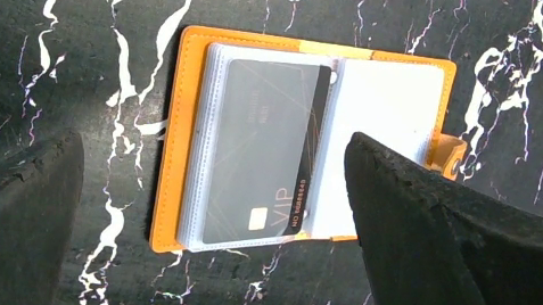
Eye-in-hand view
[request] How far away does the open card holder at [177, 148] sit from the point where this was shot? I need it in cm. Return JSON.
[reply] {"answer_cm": 21.7}
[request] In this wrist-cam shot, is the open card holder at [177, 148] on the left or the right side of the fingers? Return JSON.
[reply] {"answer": "left"}
